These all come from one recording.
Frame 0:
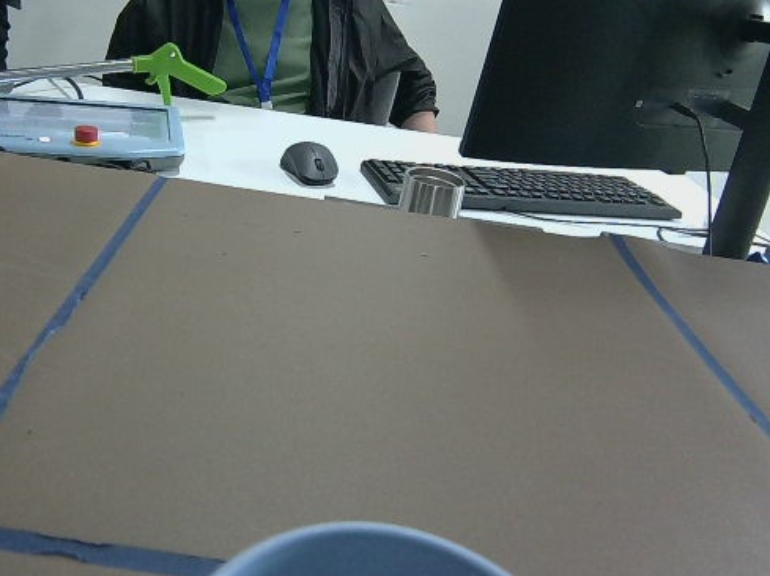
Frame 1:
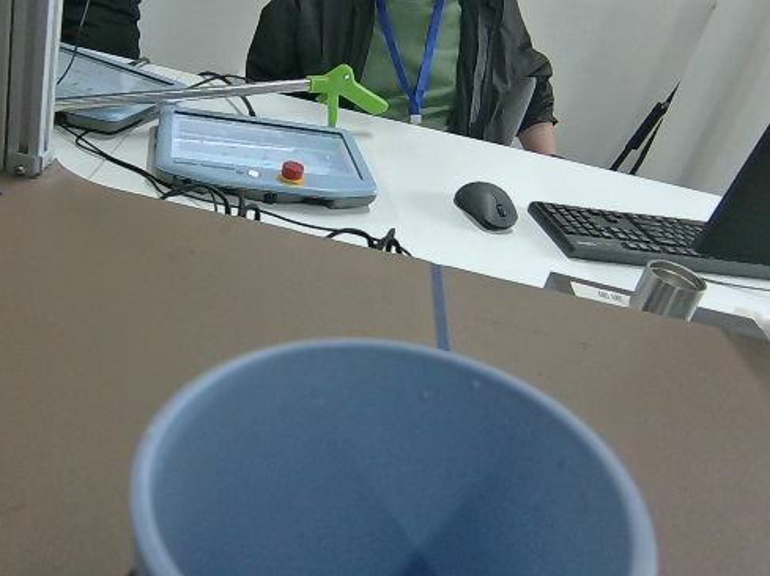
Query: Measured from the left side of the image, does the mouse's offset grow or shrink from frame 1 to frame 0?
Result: Shrink.
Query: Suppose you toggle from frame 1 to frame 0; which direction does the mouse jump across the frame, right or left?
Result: Left.
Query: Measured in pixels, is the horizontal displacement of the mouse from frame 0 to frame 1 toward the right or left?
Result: Right.
